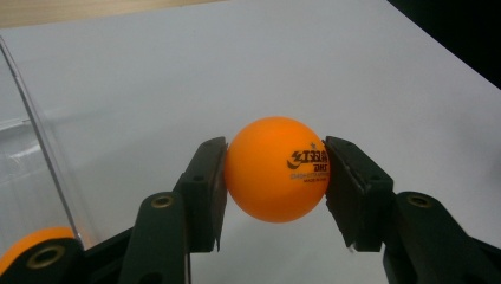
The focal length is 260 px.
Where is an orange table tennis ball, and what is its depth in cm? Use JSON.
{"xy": [277, 168], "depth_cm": 7.1}
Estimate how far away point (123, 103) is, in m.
0.219
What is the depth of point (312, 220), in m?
0.208
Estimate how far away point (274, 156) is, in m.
0.072
